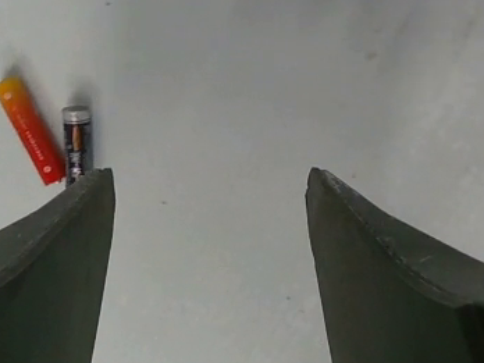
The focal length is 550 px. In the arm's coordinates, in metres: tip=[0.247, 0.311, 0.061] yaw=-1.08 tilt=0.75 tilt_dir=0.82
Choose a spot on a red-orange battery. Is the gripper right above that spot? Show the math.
Red-orange battery: pixel (14, 96)
Going straight down, the gripper lands at: (248, 145)
Gap right in the picture ~ -0.088 m
Gap up in the picture ~ 0.016 m
Picture right, in the arm's axes = (cos(yaw), sin(yaw)) = (cos(-1.08), sin(-1.08)) = (0.471, -0.882)
Picture up, in the arm's axes = (-sin(yaw), cos(yaw)) = (0.882, 0.471)
Move = gap right * picture right + gap up * picture up = -0.088 * (0.471, -0.882) + 0.016 * (0.882, 0.471) = (-0.027, 0.085) m
New position = tip + move = (0.247, 0.311) + (-0.027, 0.085) = (0.220, 0.396) m
Distance to move = sqrt((-0.027)**2 + 0.085**2) = 0.089 m
Lined up (within 0.02 m)? 0.089 >= 0.02, so no
